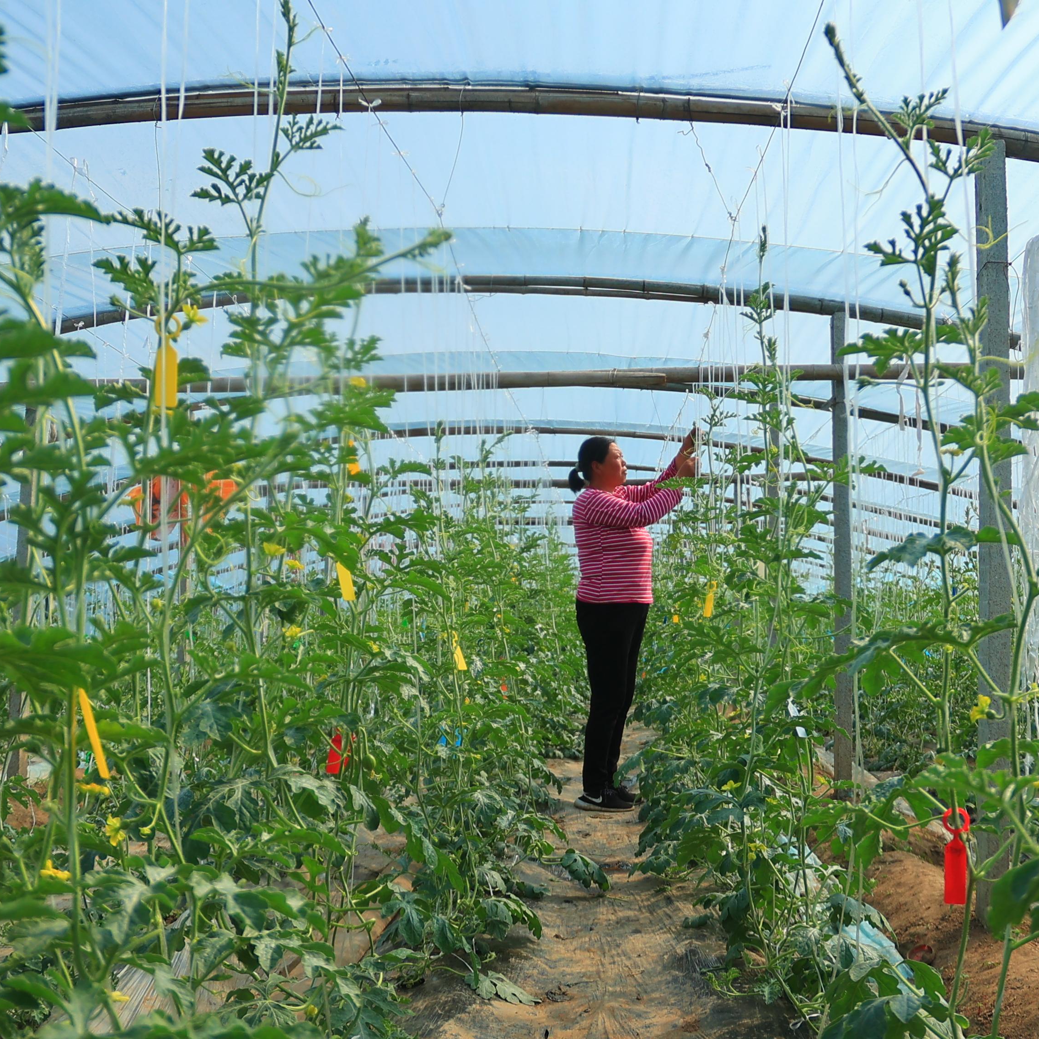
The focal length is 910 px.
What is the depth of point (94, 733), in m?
1.161
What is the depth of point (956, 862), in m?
1.639
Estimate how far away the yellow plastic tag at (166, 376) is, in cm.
139.7
